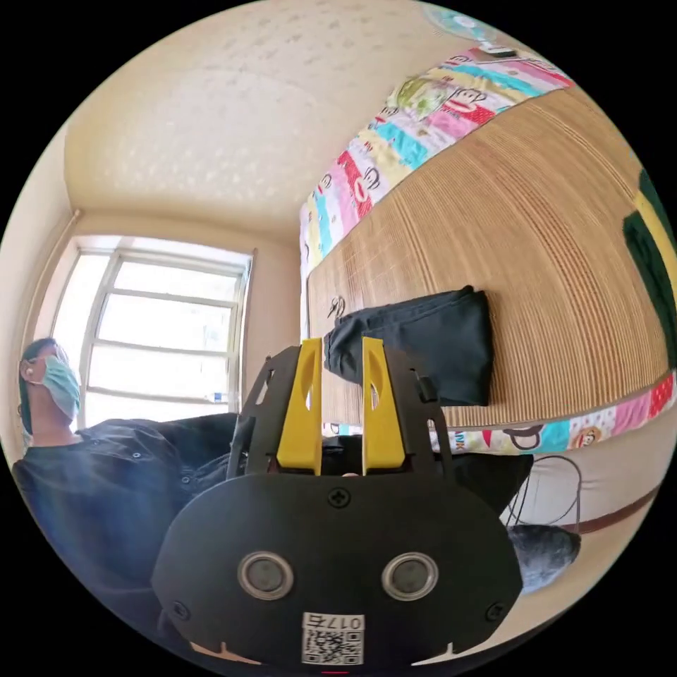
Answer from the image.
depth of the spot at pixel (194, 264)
59.6 in.
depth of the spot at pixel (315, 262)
48.1 in.
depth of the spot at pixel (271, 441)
2.5 in.
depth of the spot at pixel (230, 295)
69.9 in.
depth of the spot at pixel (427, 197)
20.8 in.
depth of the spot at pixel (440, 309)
18.6 in.
